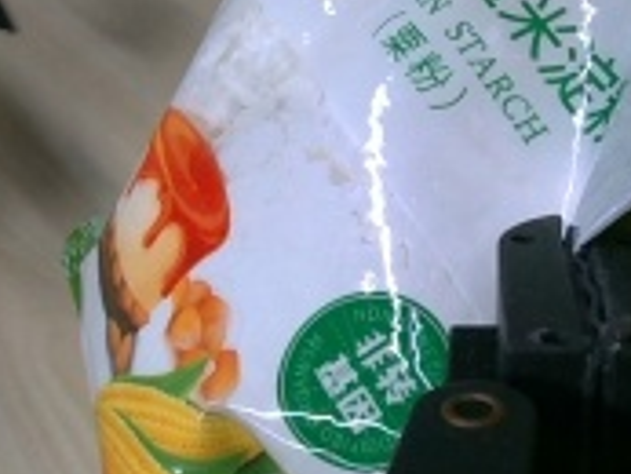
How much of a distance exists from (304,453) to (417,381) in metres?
0.017

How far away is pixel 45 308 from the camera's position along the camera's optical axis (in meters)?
0.249

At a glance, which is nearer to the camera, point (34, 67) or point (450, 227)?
point (450, 227)

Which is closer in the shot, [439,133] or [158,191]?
[439,133]

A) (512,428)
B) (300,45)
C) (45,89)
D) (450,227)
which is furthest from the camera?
(45,89)

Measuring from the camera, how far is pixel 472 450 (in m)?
0.063

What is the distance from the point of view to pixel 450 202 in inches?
4.16

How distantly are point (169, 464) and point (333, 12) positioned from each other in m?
0.075

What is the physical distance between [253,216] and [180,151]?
0.090 ft

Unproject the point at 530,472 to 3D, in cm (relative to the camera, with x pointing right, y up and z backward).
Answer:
(1.7, -1.8, -5.9)

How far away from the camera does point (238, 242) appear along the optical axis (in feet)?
0.404

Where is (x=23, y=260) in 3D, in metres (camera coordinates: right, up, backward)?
(-0.086, -0.007, -0.266)

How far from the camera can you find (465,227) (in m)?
0.103

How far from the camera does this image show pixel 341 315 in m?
0.106

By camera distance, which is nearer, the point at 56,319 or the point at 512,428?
the point at 512,428

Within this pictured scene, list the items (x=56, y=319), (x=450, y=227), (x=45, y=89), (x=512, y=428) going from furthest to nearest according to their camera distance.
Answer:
(x=45, y=89) > (x=56, y=319) > (x=450, y=227) > (x=512, y=428)

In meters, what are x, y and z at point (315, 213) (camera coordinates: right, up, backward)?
(0.000, 0.003, -0.116)

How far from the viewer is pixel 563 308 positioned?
0.079 metres

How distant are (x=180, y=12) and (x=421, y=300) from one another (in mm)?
197

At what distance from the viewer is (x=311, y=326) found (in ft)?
0.354

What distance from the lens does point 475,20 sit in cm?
11.7

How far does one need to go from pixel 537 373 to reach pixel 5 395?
20.2cm

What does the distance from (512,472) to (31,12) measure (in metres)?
0.314
